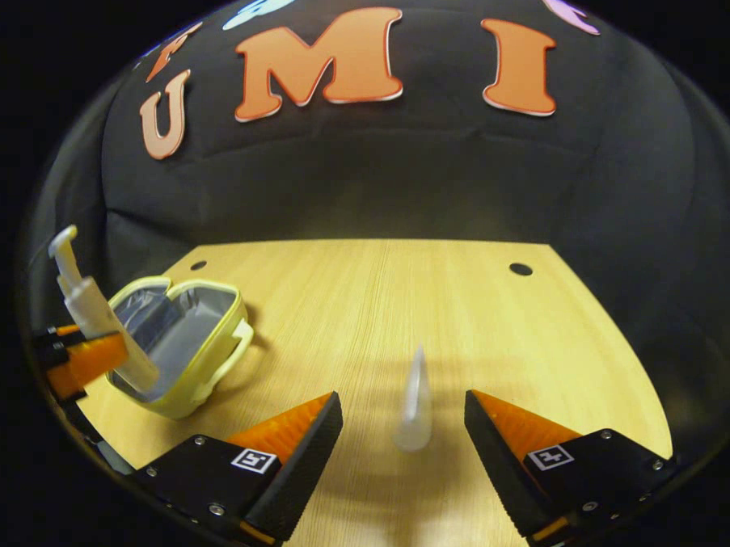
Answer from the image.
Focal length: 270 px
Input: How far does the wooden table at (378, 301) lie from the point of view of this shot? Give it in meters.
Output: 0.465 meters.
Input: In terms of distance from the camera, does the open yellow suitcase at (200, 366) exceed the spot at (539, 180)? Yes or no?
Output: No.
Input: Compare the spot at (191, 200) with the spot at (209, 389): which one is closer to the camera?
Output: The spot at (209, 389).
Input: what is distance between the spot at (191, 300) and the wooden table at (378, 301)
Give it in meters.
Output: 0.401 meters.
